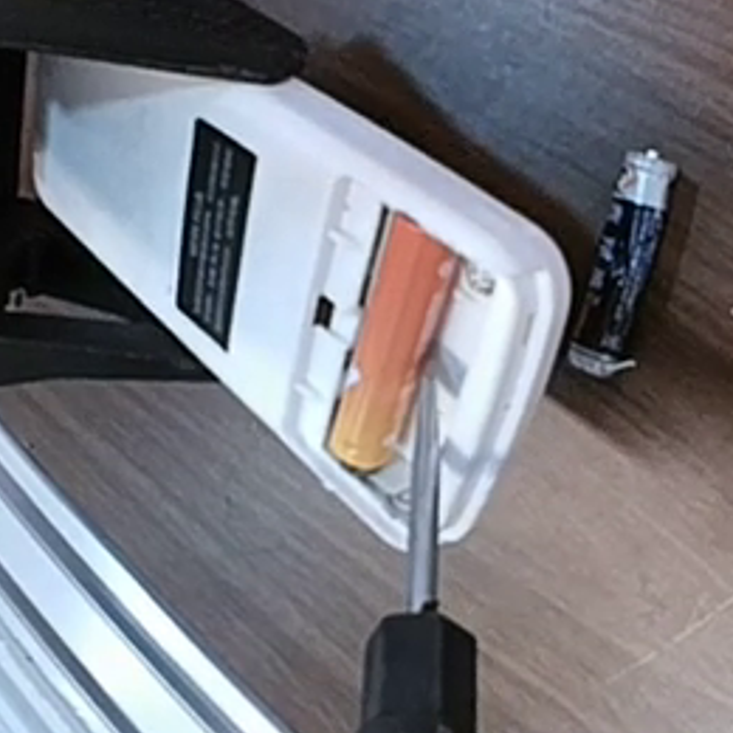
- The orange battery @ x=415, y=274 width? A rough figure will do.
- Approximately 1 cm.
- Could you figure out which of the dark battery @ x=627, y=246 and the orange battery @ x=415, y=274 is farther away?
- I think the dark battery.
